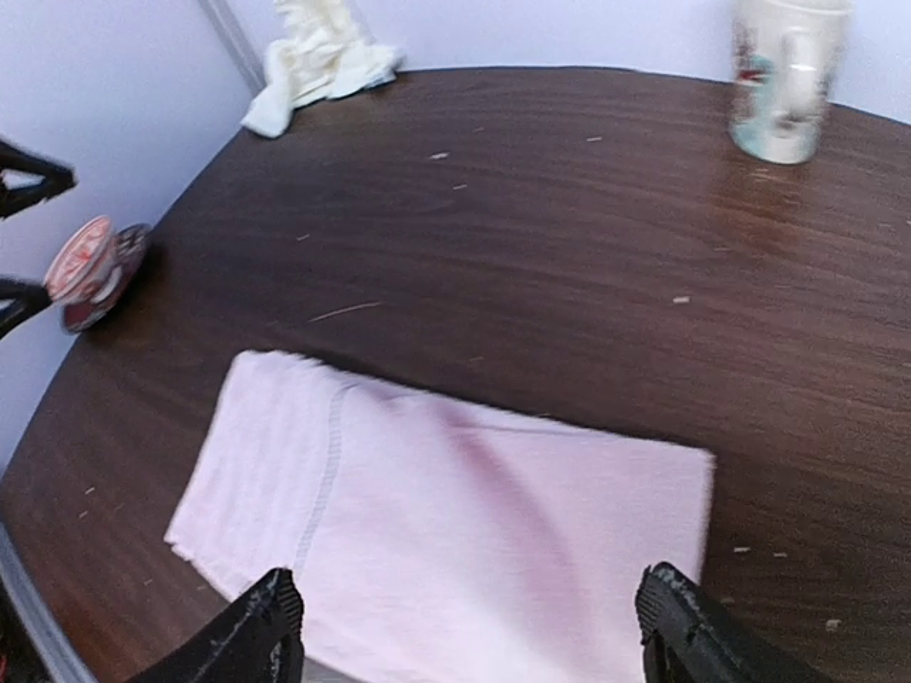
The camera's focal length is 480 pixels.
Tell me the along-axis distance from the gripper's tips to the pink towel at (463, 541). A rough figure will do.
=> The approach-axis offset between the TCP and the pink towel at (463, 541) is 10 cm.
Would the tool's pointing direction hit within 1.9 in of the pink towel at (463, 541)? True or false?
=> False
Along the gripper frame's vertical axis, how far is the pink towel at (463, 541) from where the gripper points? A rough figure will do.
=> The TCP, moving up or down in the tool frame to center on the pink towel at (463, 541), needs to go 9 cm down.
